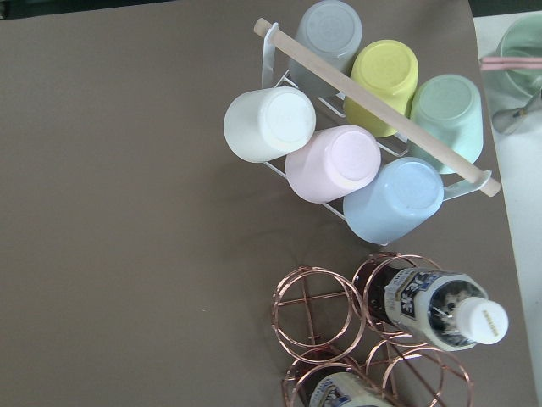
Quick one: depth of pixel column 403, row 75? 35.4 cm
Quick one: depth of pixel column 428, row 253? 48.8 cm
Quick one: depth of pixel column 447, row 101? 35.2 cm
Quick one: depth of pixel column 201, row 274? 49.5 cm
